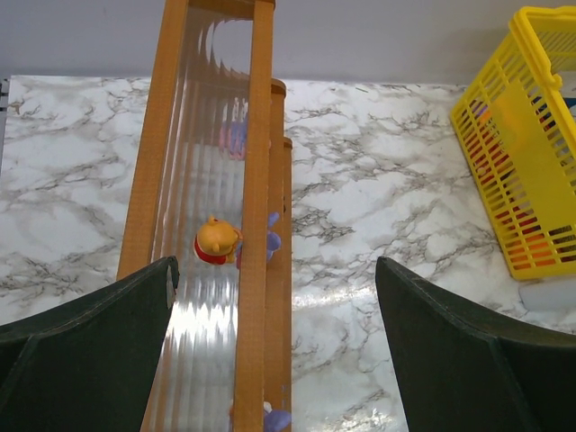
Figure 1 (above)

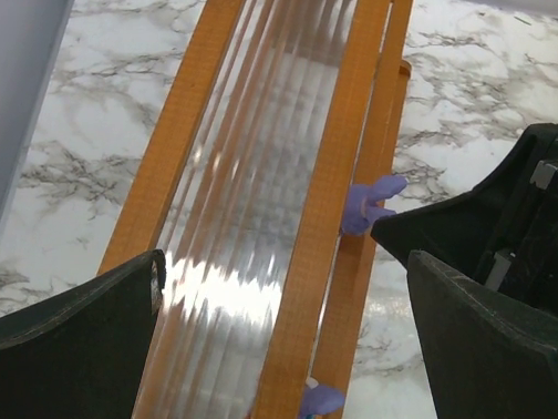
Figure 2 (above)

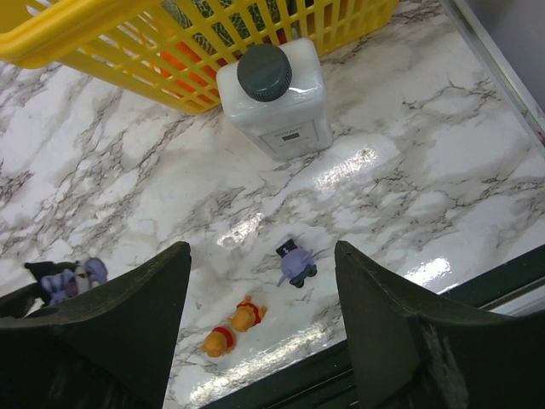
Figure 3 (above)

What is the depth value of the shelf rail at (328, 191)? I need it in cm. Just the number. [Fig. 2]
22.2
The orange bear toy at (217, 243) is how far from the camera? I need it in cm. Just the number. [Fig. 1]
22.2
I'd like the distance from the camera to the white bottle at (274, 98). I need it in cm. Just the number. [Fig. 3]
22.7
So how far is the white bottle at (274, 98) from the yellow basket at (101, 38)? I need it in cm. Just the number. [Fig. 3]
11.8
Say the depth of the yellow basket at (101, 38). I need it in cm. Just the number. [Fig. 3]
21.3
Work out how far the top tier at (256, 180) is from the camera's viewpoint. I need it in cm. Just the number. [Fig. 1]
29.3
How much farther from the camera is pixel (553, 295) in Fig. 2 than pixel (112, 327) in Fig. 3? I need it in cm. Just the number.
8.5
